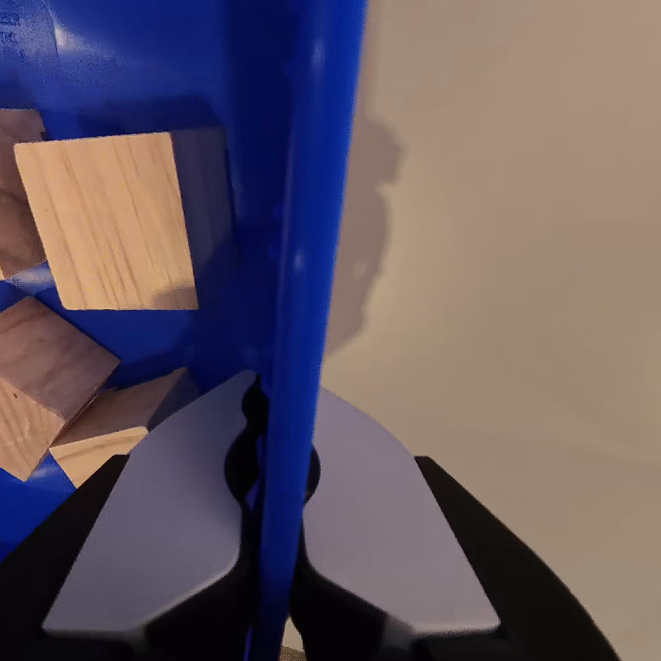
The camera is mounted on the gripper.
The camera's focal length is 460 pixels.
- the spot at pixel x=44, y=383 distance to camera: 0.134 m.
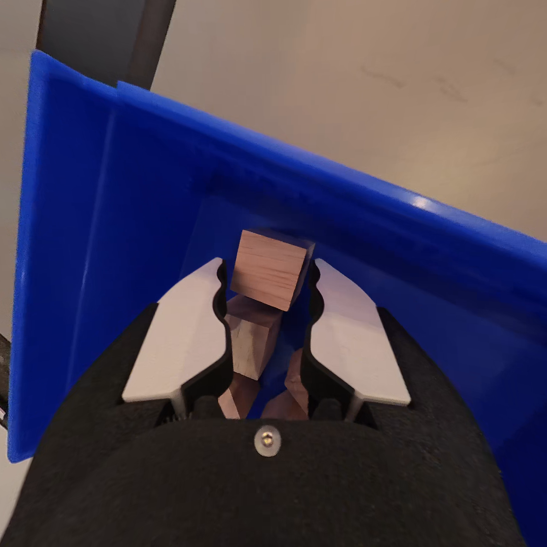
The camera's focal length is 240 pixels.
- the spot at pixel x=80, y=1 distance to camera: 0.177 m.
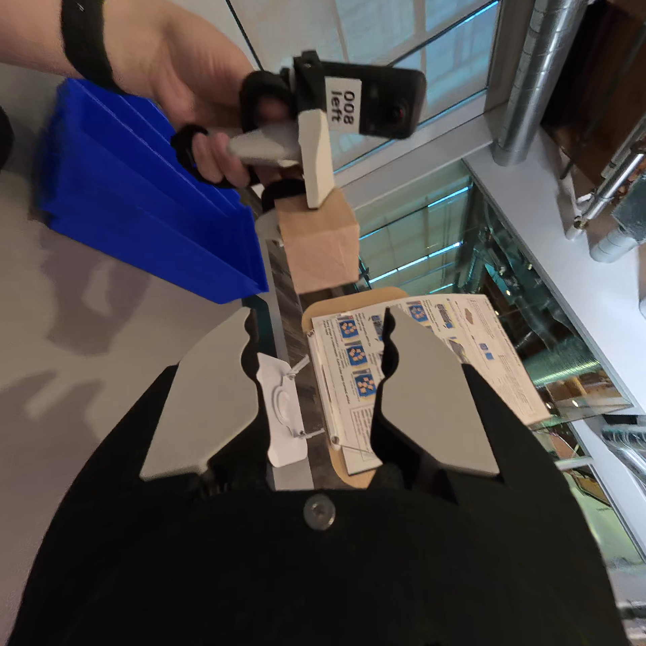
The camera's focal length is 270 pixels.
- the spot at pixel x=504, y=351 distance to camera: 0.569 m.
